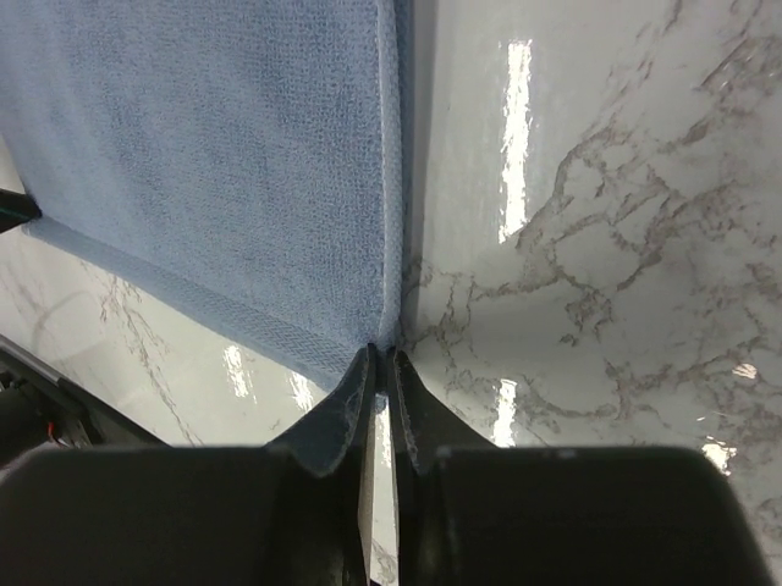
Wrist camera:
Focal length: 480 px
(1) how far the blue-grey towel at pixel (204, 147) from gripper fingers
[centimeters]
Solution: 9.3
